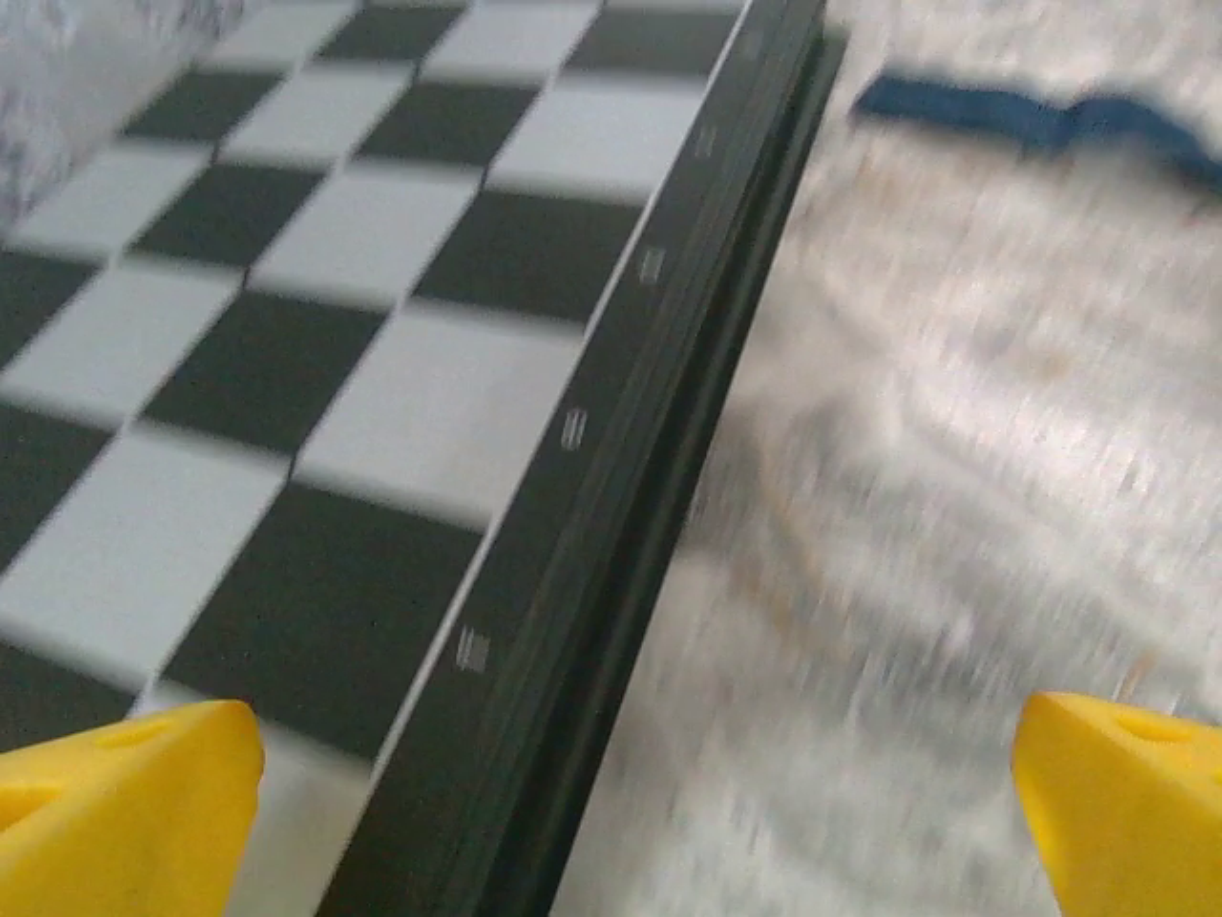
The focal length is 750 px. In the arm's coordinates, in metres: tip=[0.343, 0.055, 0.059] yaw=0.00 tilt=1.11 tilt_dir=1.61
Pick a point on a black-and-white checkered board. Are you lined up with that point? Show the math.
Black-and-white checkered board: pixel (344, 287)
Going straight down, the gripper lands at: (642, 815)
Error right in the picture ≈ -0.057 m
Error up in the picture ≈ 0.091 m
Picture right, in the arm's axes = (cos(yaw), sin(yaw)) = (cos(0.00), sin(0.00)) = (1.000, 0.000)
Picture up, in the arm's axes = (-sin(yaw), cos(yaw)) = (0.000, 1.000)
Move = error right · picture right + error up · picture up = -0.057 · (1.000, 0.000) + 0.091 · (0.000, 1.000) = (-0.057, 0.091) m
Goal = tip + move = (0.343, 0.055) + (-0.057, 0.091) = (0.286, 0.146) m
Distance to move = √((-0.057)² + 0.091²) = 0.107 m
Lined up (within 0.02 m)? 0.107 ≥ 0.02, so no
